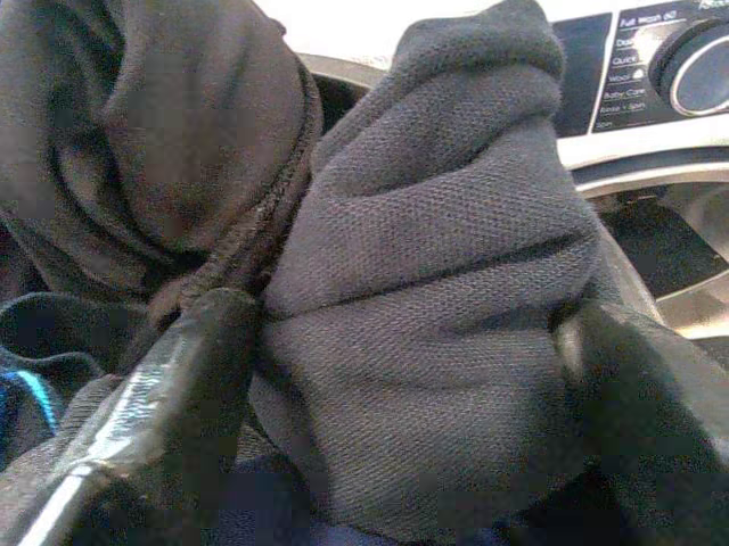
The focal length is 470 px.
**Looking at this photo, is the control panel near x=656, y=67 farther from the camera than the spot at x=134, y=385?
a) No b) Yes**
b

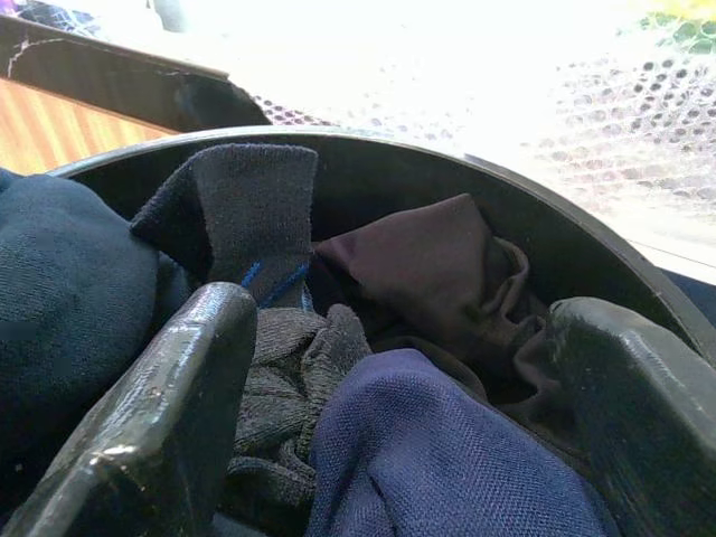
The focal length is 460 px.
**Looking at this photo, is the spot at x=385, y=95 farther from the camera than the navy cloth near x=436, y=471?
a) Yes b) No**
a

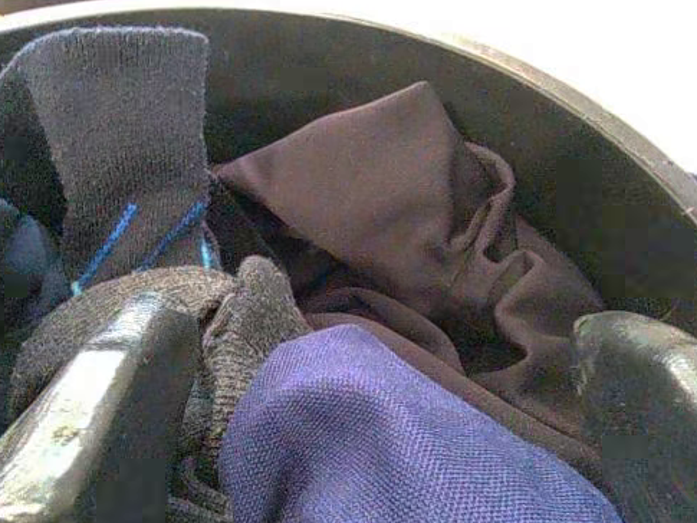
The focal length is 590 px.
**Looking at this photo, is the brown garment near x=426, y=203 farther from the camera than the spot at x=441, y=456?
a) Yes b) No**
a

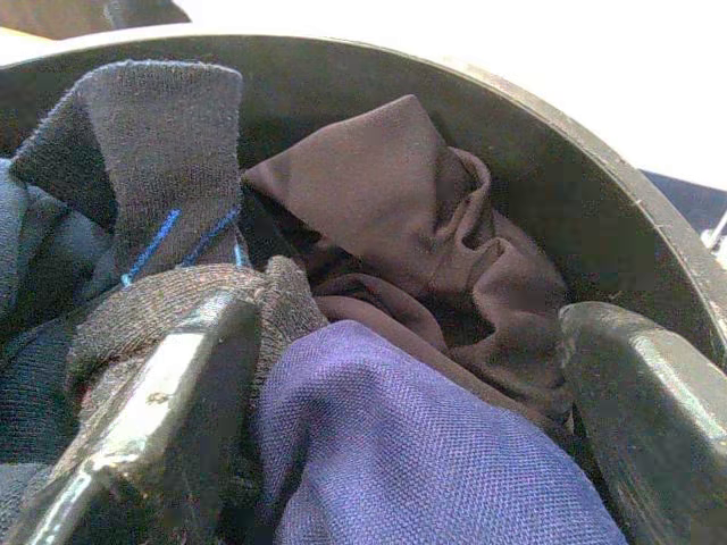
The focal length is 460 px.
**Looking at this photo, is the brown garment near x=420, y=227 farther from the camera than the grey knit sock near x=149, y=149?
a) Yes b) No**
a

